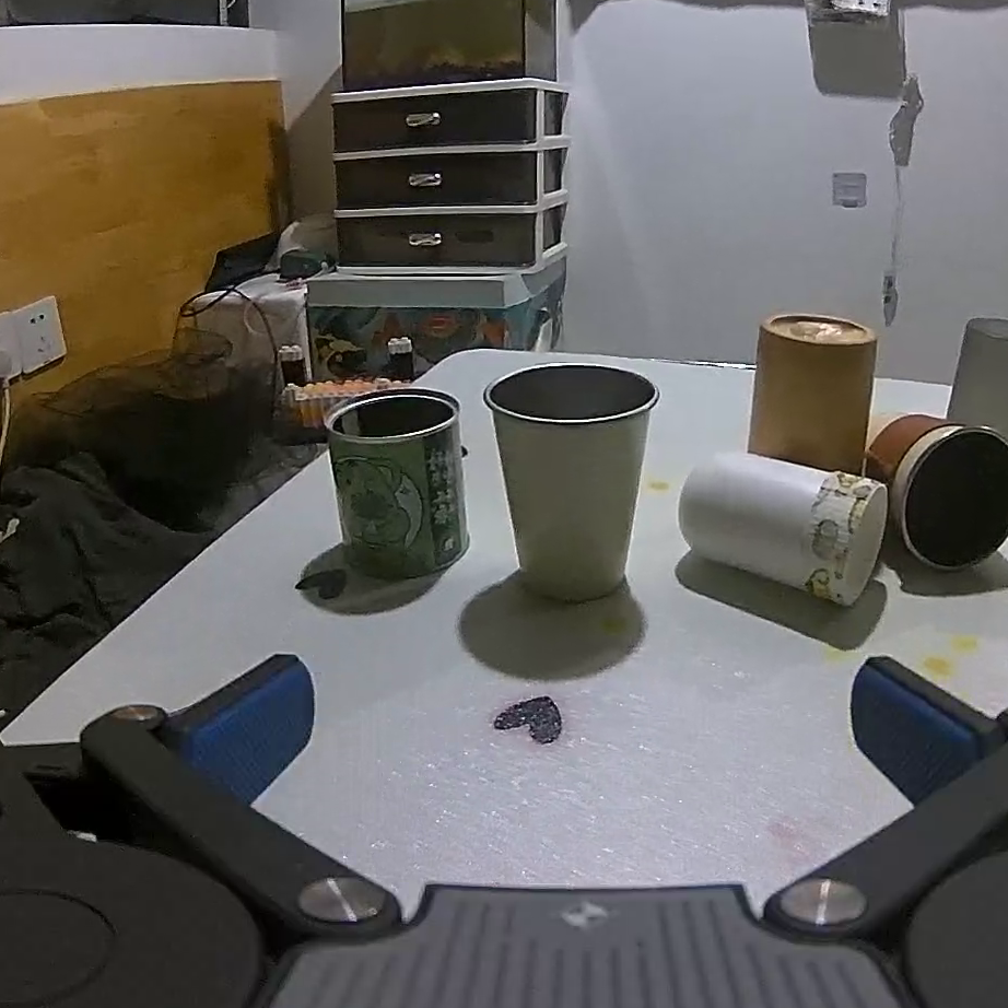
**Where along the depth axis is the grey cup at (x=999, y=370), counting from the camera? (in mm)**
466

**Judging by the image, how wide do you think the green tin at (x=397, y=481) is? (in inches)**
2.7

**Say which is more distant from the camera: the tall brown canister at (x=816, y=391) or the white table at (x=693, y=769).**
tall brown canister

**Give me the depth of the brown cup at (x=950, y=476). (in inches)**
15.9

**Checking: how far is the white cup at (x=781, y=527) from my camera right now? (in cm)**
38.0

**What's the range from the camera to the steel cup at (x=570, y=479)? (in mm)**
366

